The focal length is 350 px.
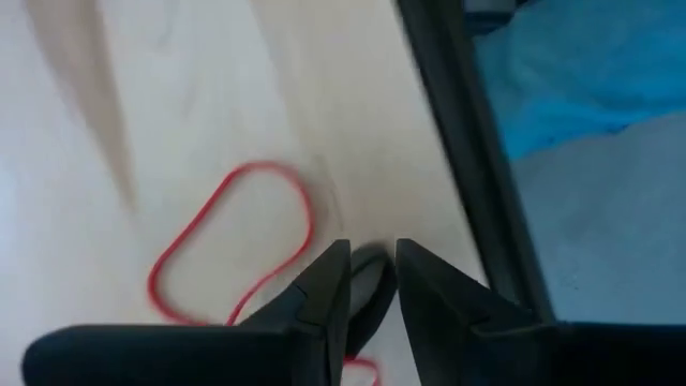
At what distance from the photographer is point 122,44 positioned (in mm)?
131

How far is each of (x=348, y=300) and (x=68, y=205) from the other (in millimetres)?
124

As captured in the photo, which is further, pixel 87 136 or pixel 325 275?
pixel 87 136

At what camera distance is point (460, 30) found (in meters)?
0.127

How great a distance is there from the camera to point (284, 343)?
0.114ft

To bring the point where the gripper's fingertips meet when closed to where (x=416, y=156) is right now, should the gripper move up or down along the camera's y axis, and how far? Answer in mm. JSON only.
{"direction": "up", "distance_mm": 34}

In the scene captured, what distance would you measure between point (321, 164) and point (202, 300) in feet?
0.237

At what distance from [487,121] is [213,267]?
0.392ft

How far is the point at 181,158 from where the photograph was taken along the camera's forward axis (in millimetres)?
134

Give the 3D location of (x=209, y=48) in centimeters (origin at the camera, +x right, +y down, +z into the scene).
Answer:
(-5.1, -5.6, 13.0)

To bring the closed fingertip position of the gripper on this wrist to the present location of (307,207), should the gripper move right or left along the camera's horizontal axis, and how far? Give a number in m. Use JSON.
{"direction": "left", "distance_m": 0.025}

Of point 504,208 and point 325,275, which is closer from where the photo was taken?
point 325,275

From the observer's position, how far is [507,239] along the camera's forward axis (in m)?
0.133

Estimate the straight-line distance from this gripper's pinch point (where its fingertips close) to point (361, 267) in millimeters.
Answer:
26

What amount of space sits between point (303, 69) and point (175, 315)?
11.0 cm

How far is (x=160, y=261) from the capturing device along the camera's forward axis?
0.447 ft

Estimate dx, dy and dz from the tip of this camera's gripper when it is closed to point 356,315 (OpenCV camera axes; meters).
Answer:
(-0.006, 0.027, 0.025)

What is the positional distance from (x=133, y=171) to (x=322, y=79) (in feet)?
0.267

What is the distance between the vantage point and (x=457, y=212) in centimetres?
13.4

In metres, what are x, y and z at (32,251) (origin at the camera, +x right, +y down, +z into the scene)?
(-0.125, 0.022, 0.137)

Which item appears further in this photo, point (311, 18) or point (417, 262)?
point (311, 18)

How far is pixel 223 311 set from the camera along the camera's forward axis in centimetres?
13.8

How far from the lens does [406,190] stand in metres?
0.134

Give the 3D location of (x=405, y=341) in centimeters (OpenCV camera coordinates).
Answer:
(2.4, 5.8, 13.9)
